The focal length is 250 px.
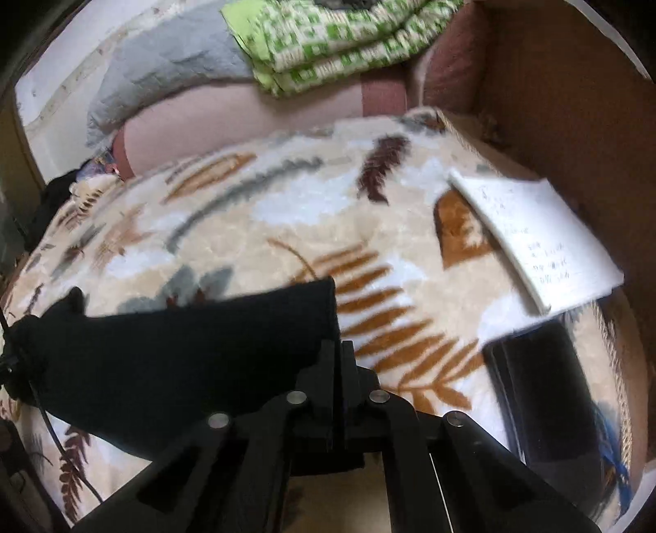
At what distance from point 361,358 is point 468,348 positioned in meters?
0.069

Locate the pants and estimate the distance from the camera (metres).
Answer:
[185,353], 0.136 metres

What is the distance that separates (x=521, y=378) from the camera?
0.116 metres

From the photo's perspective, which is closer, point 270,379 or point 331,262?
point 270,379

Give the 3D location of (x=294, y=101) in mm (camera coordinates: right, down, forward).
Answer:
(-80, -368, 412)

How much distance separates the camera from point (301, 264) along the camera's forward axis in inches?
7.72

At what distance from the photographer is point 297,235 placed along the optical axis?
8.50 inches

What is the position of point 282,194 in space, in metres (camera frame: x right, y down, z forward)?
(-0.057, -0.096, 0.261)

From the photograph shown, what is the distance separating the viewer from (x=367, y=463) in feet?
0.360

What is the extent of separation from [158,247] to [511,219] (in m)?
0.387

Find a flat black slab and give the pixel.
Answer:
(541, 390)

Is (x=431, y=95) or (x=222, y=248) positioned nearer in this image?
(x=222, y=248)

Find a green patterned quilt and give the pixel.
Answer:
(336, 41)

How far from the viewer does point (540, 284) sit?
5.81 inches

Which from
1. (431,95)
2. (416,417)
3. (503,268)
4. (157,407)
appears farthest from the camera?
(431,95)

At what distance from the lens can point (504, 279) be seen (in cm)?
16.9

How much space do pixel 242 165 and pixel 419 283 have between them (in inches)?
12.77

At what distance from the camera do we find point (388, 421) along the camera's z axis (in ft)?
0.214

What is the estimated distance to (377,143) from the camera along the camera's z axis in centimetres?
33.3

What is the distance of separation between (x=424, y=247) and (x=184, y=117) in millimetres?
589
